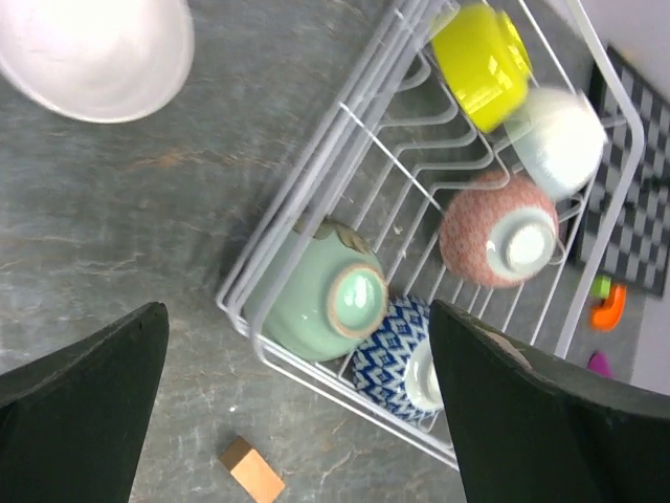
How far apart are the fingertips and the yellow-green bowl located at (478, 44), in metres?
about 0.311 m

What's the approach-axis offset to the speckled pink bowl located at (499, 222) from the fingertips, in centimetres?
about 19.0 cm

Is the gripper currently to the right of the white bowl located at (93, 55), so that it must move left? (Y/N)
Y

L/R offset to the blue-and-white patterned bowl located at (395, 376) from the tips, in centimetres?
7.9 cm right

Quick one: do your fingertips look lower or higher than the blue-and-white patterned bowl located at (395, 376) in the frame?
higher

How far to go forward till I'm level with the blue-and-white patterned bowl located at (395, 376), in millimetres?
about 78 mm

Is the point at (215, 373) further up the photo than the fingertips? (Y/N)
N

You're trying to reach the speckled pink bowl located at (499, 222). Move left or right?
right

